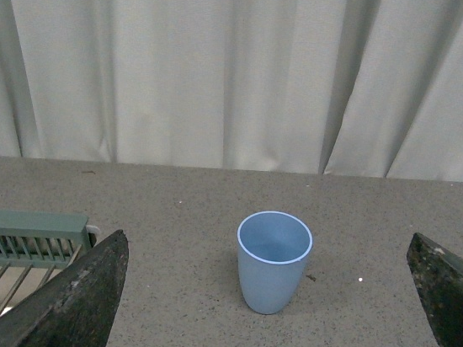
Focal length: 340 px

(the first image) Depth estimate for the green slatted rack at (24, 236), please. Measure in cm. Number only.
46.7

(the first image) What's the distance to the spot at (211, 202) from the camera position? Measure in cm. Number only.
57.0

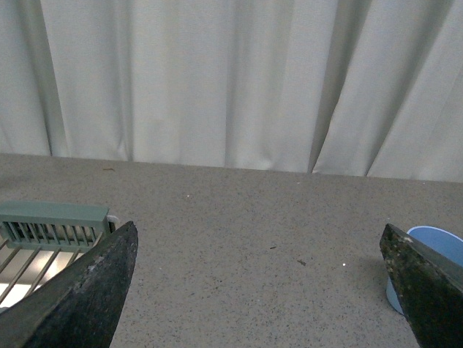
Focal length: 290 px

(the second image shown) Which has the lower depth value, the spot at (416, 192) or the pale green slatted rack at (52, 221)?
pale green slatted rack at (52, 221)

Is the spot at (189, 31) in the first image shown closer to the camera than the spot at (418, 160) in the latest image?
yep

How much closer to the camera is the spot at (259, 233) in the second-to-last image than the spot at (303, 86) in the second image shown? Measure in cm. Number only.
17.7

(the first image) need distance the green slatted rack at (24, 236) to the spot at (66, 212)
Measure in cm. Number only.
8.1

